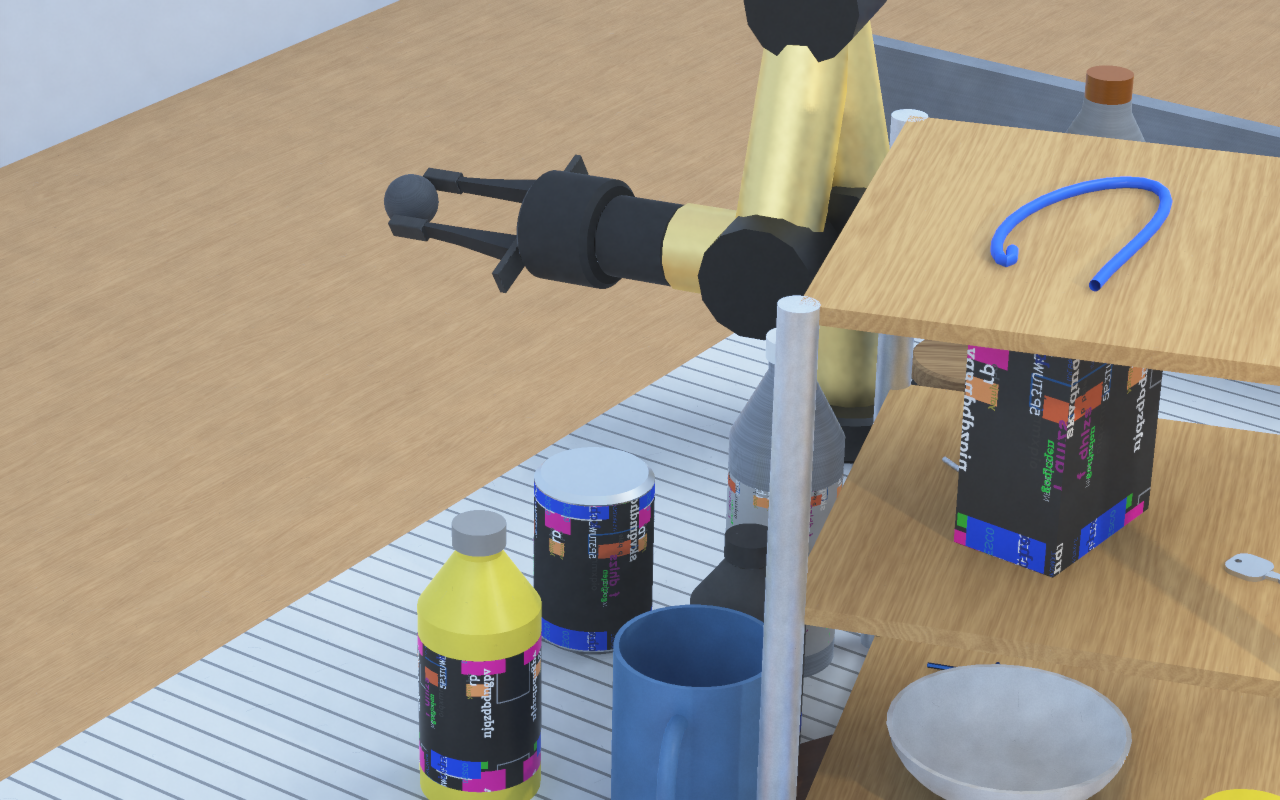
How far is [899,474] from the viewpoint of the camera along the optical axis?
1666 mm

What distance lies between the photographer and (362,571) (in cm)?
192.1

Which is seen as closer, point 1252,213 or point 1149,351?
point 1149,351

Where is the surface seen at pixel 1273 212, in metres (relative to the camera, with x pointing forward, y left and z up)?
(1.577, -0.336, 0.100)

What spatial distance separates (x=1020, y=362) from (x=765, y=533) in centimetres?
22.2

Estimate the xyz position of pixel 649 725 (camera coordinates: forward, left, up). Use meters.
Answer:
(1.602, -0.005, -0.175)

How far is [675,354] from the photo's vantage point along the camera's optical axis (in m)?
3.851

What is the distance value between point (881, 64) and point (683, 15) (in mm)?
2823

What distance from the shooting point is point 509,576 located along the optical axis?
163.2 centimetres

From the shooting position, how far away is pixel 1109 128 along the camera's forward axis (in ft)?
6.173

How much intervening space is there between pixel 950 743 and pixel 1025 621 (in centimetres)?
21.6

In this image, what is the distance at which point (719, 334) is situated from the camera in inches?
153.95

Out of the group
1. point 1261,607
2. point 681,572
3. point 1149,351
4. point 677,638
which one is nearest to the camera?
point 1149,351

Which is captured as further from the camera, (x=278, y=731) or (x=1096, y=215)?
(x=278, y=731)

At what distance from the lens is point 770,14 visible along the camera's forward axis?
6.424 feet

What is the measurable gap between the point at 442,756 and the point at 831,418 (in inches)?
12.17

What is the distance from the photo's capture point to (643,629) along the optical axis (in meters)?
1.656
